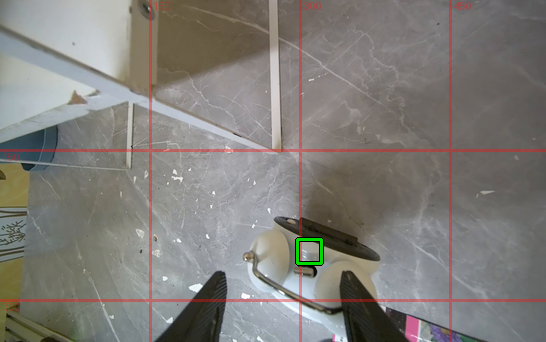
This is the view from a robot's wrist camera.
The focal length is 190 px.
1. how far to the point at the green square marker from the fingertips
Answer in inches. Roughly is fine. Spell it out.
one inch
